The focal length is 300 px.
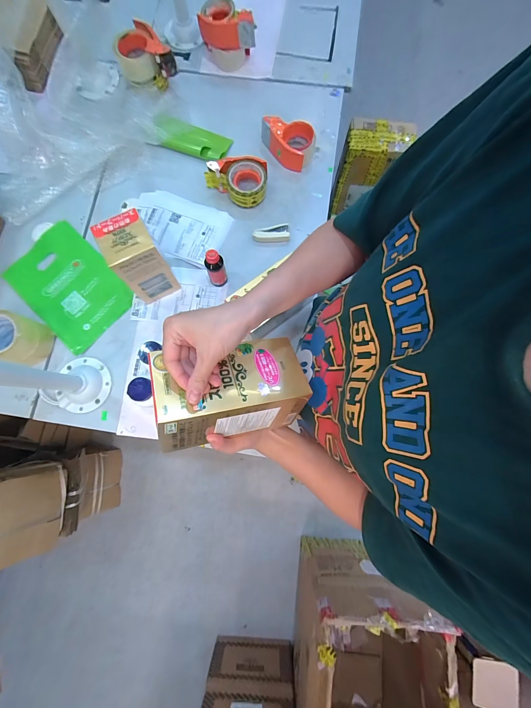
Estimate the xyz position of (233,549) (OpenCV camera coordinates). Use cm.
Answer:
(-14.0, 85.7, 130.2)

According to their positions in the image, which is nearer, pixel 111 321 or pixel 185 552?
pixel 111 321

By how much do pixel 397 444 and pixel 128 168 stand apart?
89.6cm

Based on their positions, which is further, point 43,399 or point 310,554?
point 310,554

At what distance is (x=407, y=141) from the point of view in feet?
3.49

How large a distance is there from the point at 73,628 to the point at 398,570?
165.8cm

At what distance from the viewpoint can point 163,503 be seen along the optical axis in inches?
51.64

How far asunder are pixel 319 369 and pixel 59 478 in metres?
1.04

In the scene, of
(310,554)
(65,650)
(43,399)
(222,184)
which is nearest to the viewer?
(43,399)

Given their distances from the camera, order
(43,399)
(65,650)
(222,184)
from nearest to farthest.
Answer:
(43,399) → (222,184) → (65,650)

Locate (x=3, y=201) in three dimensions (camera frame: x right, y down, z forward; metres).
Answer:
(-0.668, -0.389, 0.755)

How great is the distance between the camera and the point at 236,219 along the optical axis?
74.7 cm

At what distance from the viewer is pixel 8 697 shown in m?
1.23

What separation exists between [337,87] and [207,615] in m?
1.95

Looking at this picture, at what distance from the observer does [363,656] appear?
3.875 feet

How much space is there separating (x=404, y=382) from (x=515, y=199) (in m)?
0.14

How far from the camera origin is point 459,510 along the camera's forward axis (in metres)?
0.20

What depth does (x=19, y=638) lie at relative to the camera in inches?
50.11

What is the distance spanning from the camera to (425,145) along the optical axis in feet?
0.85

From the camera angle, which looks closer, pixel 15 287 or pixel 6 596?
pixel 15 287

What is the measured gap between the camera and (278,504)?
1.32 metres

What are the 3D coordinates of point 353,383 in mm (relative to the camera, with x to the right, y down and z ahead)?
(88, 29, 297)

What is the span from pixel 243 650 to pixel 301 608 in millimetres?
363
